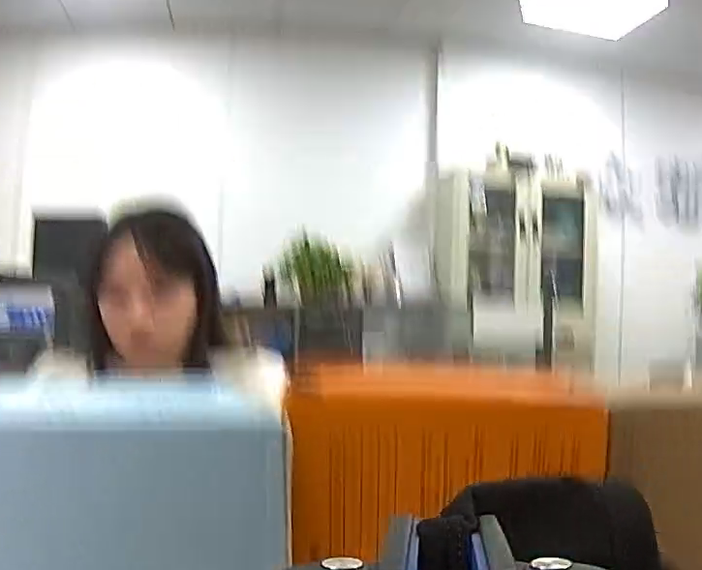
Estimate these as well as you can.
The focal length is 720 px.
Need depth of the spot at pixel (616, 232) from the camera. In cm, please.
It's roughly 395.9 cm from the lens.

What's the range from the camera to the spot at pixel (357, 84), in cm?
I'd say 385.8 cm.

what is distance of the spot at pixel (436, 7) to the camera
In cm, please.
I'd say 338.5 cm.

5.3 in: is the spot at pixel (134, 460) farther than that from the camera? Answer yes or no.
yes

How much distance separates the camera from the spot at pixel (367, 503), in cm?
40.6 cm or so.

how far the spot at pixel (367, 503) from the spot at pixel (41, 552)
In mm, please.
Roughly 188 mm in a straight line.

